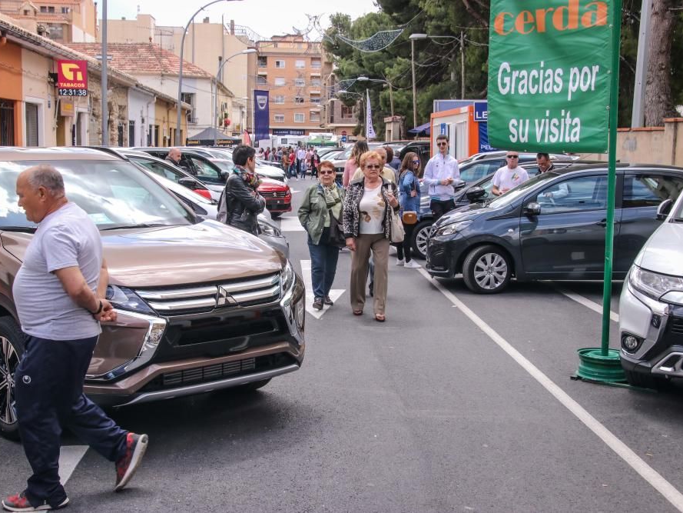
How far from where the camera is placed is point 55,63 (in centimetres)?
2740

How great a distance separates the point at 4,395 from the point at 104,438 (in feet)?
3.80

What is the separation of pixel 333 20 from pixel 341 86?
8.39m

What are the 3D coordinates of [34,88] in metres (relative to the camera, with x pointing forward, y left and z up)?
(25.40, 9.12, 4.98)

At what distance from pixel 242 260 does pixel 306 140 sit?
74.3m

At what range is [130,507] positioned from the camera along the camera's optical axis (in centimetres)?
435

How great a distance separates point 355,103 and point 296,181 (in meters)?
22.3

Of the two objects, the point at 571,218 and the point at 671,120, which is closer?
the point at 571,218

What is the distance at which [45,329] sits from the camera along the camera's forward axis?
4132mm

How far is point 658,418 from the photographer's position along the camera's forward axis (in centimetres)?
598

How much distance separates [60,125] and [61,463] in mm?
26519

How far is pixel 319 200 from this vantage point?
979 cm

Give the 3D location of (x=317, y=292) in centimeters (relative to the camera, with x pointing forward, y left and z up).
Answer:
(1004, 28, -42)

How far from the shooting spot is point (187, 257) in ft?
17.3

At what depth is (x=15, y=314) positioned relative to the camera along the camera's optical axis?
16.3ft

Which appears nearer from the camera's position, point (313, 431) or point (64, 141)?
point (313, 431)

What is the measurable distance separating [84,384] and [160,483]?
698 mm

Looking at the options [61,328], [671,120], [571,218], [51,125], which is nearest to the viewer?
[61,328]

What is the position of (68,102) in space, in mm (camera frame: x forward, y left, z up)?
(29116, 9295, 5237)

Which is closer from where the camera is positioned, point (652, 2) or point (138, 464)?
point (138, 464)

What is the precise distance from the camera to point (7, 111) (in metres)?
23.6

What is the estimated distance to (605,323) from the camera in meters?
6.97

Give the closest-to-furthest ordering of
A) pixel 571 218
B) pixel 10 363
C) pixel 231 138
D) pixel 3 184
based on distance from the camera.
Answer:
pixel 10 363, pixel 3 184, pixel 571 218, pixel 231 138
